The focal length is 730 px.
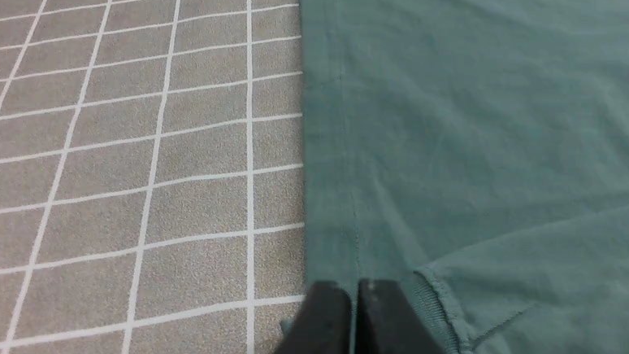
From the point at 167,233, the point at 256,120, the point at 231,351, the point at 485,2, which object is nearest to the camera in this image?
the point at 231,351

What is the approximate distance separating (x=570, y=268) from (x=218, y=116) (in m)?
0.193

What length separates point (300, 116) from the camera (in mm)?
374

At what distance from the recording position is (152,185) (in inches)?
13.75

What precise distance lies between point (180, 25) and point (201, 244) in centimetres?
19.5

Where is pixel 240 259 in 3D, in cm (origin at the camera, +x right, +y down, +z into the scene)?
(-3.0, 3.4, 30.7)

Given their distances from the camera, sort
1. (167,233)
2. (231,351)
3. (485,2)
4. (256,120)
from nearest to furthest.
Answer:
(231,351) → (167,233) → (256,120) → (485,2)

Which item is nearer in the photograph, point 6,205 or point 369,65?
point 6,205

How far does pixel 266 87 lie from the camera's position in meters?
0.398

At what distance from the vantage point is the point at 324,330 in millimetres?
96

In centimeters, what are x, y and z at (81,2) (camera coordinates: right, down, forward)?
(-15.8, -11.9, 50.2)

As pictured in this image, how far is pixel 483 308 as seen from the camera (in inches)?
10.66

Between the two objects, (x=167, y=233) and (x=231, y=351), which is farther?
(x=167, y=233)

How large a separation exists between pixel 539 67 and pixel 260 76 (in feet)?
0.492

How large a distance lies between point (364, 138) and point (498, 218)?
8.1cm

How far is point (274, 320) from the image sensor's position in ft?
0.921

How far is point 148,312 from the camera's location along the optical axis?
292 millimetres

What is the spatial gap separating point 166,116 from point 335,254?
0.459 ft

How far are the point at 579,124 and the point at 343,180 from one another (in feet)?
0.375

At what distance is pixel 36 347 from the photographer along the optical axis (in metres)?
0.288

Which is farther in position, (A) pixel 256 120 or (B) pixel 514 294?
(A) pixel 256 120

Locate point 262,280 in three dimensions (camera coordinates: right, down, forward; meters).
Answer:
(-0.021, 0.041, 0.296)

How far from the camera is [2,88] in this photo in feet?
1.416
